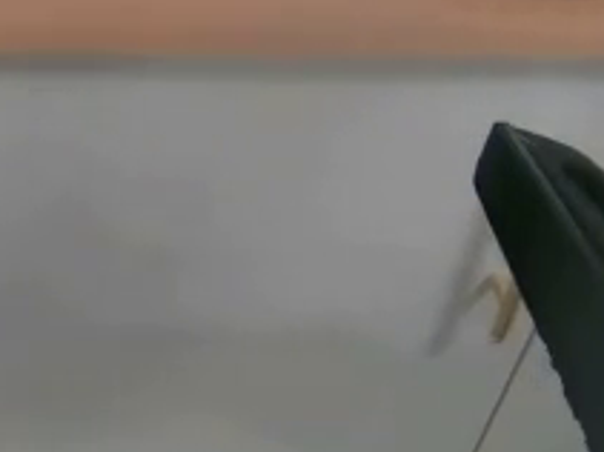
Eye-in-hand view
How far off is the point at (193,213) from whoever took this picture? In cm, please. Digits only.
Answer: 54.3
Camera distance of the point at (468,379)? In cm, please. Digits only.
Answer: 71.1
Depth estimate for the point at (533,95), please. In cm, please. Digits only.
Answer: 51.9
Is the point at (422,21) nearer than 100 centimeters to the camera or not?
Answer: Yes
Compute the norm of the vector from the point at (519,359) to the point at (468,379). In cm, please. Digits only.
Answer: 3.8
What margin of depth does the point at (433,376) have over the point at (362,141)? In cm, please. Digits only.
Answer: 18.1
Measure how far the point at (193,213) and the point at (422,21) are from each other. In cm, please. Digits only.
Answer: 16.8
